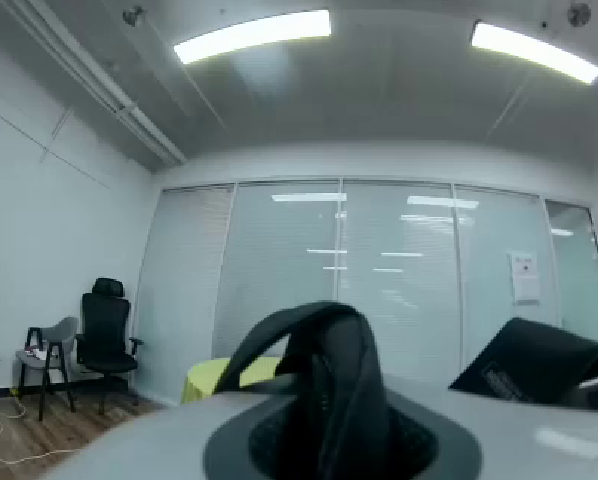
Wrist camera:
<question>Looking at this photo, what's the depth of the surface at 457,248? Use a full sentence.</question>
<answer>From the viewpoint of this photo, the surface at 457,248 is 5.6 feet away.</answer>
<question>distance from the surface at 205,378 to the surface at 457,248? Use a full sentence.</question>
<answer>The distance from the surface at 205,378 to the surface at 457,248 is 7.0 feet.</answer>
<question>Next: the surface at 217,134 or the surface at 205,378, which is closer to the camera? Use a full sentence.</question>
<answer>Depth-wise, of the surface at 217,134 and the surface at 205,378, the nearer is the surface at 205,378.</answer>
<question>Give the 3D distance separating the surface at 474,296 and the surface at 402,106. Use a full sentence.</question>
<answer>The distance separating the surface at 474,296 and the surface at 402,106 is roughly 7.6 feet.</answer>
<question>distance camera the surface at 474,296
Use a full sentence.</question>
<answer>Relative to the camera, the surface at 474,296 sits at a depth of 5.1 feet.</answer>
